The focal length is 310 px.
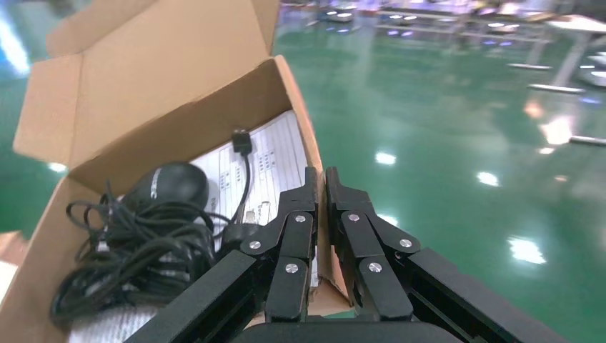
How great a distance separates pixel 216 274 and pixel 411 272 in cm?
5.6

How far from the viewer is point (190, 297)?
78 mm

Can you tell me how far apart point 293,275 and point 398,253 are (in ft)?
0.11

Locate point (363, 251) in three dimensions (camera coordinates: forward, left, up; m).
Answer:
(0.093, -0.017, -0.023)

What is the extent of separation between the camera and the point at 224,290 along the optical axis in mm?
80

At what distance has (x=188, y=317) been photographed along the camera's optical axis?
2.84 inches

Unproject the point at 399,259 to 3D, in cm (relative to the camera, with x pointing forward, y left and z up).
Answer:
(9.6, -2.9, -2.6)

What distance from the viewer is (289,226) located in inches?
4.22

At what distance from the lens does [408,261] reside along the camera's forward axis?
9.2 centimetres

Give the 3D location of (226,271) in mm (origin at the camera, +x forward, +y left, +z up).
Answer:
(87, 22, -27)

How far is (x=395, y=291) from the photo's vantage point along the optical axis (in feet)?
0.26

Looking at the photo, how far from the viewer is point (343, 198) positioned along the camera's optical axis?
127 mm

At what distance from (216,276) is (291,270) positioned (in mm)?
21

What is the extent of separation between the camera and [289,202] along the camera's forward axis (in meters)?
0.12

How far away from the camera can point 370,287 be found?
8.0cm
